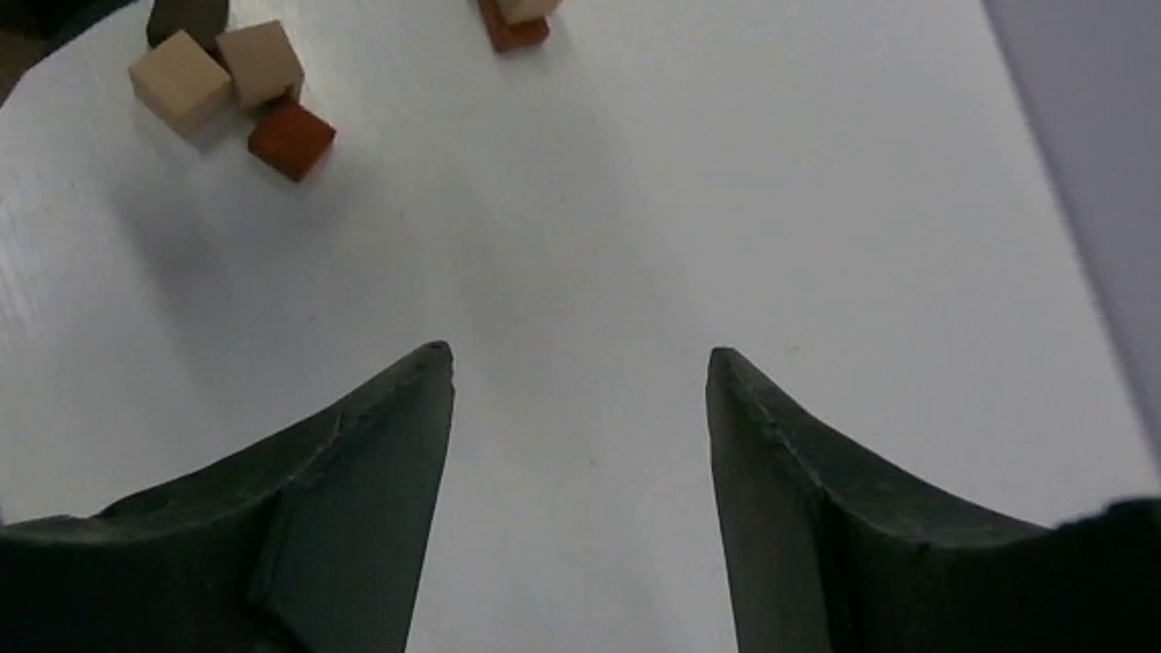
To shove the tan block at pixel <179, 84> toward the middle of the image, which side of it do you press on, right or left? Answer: left
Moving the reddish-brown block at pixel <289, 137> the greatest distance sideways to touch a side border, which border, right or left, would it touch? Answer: right
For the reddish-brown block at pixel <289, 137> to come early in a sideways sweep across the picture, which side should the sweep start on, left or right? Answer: left
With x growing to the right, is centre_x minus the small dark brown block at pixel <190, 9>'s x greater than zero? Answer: yes
